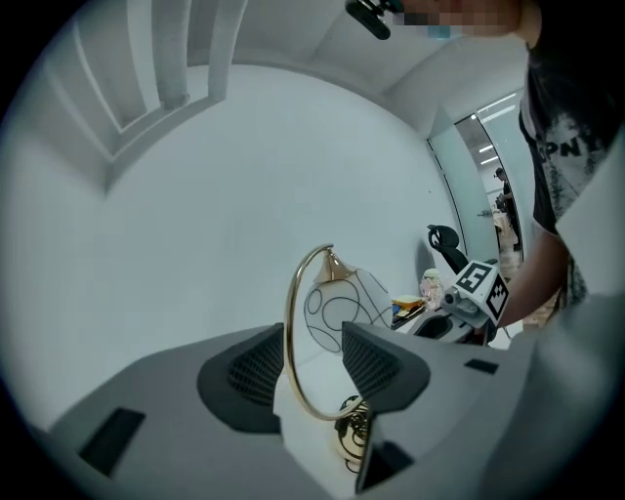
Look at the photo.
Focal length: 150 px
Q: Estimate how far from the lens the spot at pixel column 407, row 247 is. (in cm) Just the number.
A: 87.2
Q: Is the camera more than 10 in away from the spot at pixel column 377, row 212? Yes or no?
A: Yes
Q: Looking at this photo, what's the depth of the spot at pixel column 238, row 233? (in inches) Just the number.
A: 18.1
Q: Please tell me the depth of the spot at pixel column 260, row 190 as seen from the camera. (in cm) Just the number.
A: 50.6
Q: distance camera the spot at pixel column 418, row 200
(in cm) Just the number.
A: 105.1
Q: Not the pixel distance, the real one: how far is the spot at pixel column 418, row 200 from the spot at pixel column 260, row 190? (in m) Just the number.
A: 1.225
